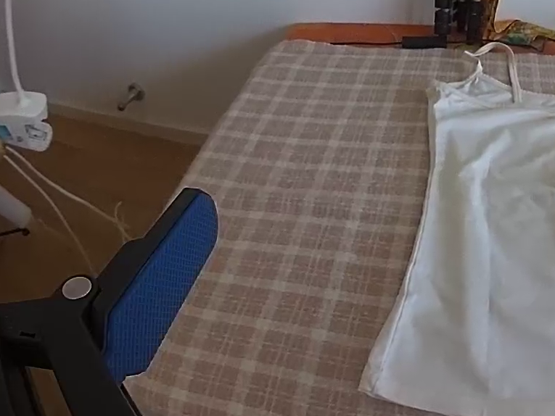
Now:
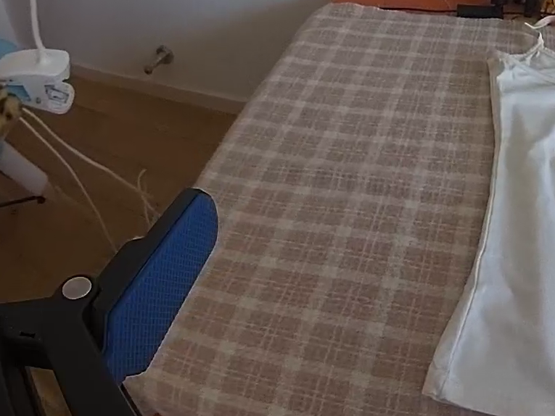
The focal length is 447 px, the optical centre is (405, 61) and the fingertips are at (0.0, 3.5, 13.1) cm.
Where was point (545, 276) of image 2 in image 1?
[471, 286]
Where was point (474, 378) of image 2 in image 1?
[406, 377]
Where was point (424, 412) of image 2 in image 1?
[362, 407]
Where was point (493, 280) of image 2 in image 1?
[423, 290]
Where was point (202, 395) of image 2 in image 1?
[171, 395]
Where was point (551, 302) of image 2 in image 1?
[476, 309]
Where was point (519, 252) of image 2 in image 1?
[448, 265]
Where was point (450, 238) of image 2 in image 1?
[386, 254]
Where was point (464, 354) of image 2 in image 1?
[396, 356]
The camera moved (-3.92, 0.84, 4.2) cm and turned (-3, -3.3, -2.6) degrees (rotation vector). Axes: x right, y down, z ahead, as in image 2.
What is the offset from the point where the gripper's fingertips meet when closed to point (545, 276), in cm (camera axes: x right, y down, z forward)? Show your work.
In image 1: (471, 286)
Lens distortion: too large to triangulate
Depth by eye ~ 29.4 cm
Right of the camera ~ 10.5 cm
Down from the camera ~ 16.1 cm
From the fingertips = (right, down, depth) - fingertips = (10.5, 16.1, 29.4) - (0.0, 3.5, 13.1) = (10.5, 12.6, 16.3) cm
Between the fingers? no
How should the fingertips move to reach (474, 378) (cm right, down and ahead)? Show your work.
In image 1: (406, 377)
Lens distortion: too large to triangulate
Depth by eye ~ 23.4 cm
Right of the camera ~ 4.5 cm
Down from the camera ~ 20.7 cm
From the fingertips = (right, down, depth) - fingertips = (4.5, 20.7, 23.4) - (0.0, 3.5, 13.1) = (4.5, 17.2, 10.3) cm
Between the fingers? no
